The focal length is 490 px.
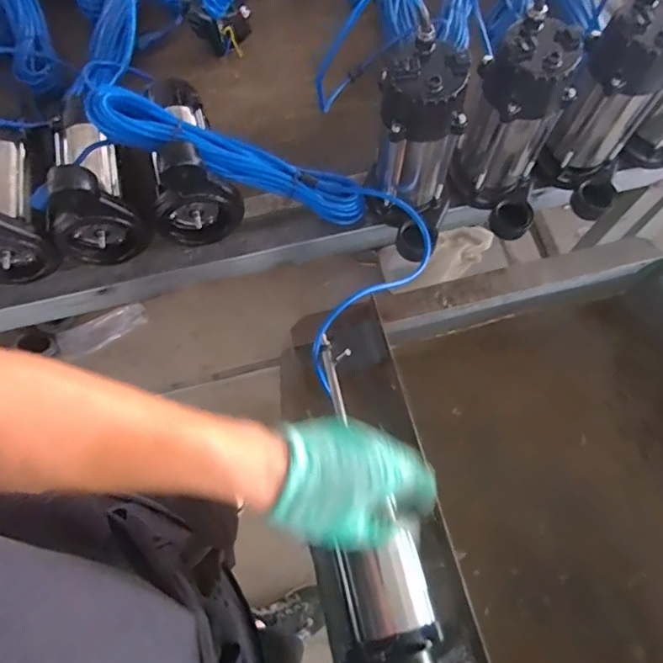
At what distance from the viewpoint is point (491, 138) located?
2.060 feet

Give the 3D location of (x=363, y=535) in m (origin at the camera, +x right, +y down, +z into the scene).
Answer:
(0.024, 0.156, 0.373)

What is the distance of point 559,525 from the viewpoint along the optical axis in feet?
2.29

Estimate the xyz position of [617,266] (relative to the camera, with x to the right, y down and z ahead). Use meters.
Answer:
(0.401, -0.091, 0.681)

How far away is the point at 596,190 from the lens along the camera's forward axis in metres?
0.68

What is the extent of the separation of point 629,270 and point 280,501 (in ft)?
1.98

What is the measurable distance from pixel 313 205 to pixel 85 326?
1.10 metres

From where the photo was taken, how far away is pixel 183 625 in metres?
0.33

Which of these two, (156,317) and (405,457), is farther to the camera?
(156,317)

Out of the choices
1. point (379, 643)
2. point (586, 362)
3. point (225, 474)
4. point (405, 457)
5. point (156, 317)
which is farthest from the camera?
point (156, 317)

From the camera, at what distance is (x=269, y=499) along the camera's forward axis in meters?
0.35

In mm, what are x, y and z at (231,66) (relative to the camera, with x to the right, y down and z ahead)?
(-175, -467, 856)

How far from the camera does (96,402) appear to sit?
0.33 m

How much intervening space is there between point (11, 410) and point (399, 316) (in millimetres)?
470

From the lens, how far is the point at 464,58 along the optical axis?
0.50 metres

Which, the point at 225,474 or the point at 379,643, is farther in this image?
the point at 379,643

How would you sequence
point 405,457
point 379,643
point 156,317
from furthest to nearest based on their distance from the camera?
point 156,317 → point 379,643 → point 405,457

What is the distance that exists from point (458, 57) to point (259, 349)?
3.462ft

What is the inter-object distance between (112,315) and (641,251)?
137.4cm

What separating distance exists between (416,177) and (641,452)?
502 millimetres

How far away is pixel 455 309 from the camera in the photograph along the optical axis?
26.52 inches

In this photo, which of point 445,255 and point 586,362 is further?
point 445,255

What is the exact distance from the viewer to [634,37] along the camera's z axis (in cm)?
51.8
